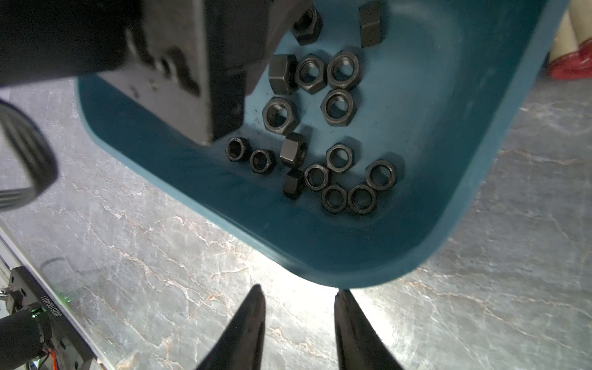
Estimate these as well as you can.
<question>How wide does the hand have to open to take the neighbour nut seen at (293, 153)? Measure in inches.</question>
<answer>0.7 inches.</answer>
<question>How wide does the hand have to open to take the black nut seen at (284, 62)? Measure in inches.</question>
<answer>0.7 inches.</answer>
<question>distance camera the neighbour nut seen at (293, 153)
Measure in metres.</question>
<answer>0.140 metres.</answer>
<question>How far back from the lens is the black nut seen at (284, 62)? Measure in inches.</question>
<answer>5.4 inches.</answer>
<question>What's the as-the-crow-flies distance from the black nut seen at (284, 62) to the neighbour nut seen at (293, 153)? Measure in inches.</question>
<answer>2.2 inches.</answer>
